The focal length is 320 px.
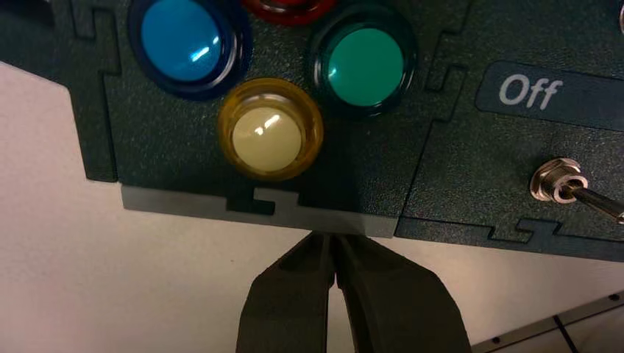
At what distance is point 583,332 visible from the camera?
38.6cm

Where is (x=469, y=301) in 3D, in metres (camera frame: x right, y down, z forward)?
(0.129, 0.102, 0.258)

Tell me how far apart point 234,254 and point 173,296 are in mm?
65

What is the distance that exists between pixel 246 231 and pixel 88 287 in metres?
0.132

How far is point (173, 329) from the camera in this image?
0.850 feet

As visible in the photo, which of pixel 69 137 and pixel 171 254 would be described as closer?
pixel 69 137

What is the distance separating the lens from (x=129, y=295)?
24.0cm

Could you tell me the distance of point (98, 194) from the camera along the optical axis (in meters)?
0.197

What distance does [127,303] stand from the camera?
0.800 ft

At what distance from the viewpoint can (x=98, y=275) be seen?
23.0cm

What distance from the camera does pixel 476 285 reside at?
0.816ft

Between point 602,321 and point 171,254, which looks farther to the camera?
point 602,321

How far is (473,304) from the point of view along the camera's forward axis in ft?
0.849

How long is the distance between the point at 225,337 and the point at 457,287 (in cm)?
19.4

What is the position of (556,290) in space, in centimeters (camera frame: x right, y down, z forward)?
(19.6, 9.1, 25.2)

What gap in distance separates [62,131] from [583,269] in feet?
1.208
